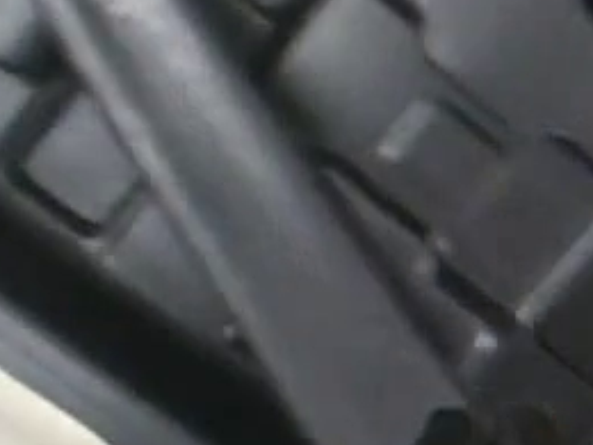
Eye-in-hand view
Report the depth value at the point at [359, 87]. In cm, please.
17.9
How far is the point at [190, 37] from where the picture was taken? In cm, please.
17.2
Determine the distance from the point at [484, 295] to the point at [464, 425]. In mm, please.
77
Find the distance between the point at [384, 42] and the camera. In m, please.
0.176
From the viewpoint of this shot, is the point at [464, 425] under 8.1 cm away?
no
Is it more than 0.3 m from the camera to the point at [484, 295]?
no
